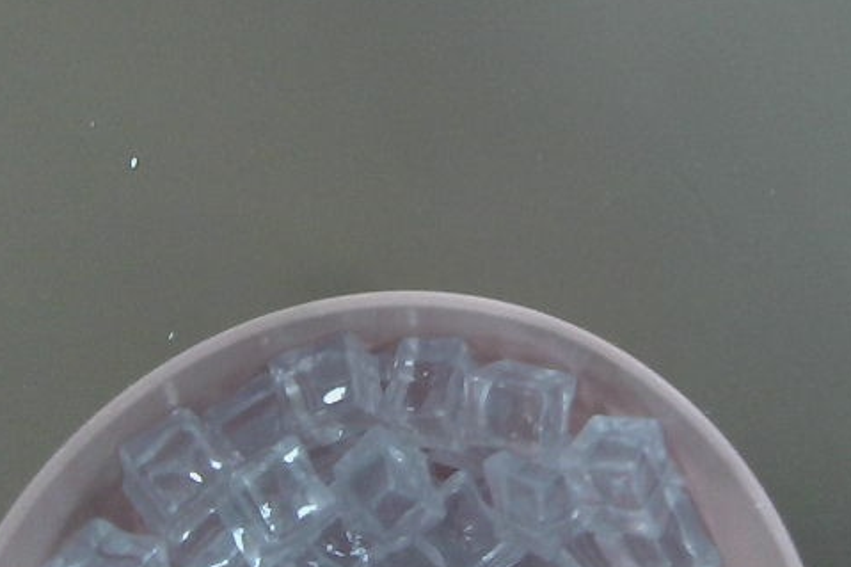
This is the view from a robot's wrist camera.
the ice near (517, 404) width (real): 0.027 metres
